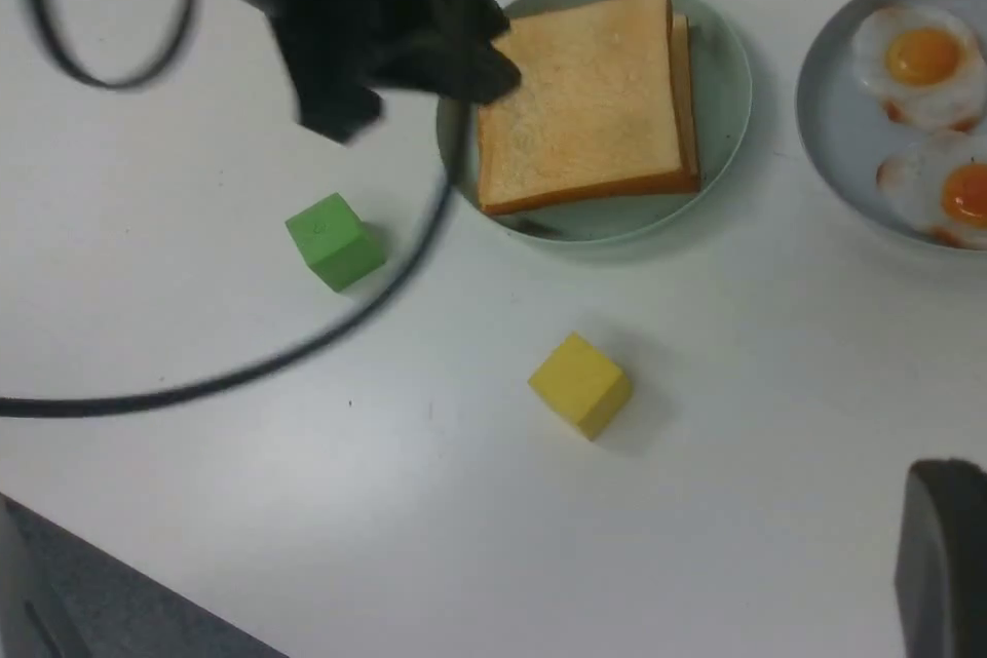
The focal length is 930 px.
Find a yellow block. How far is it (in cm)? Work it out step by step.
Position in the image: (580, 384)
Edges: (548, 357), (615, 413)
Span in pixels = sqrt((615 - 548)^2 + (413 - 357)^2) = 87 px
Actual span: about 4.4 cm
Depth = focal length * actual span / span in pixels = 930 * 4.4 / 87 = 47.0 cm
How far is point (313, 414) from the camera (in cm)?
51.2
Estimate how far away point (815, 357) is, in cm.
48.0
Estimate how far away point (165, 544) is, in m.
0.495
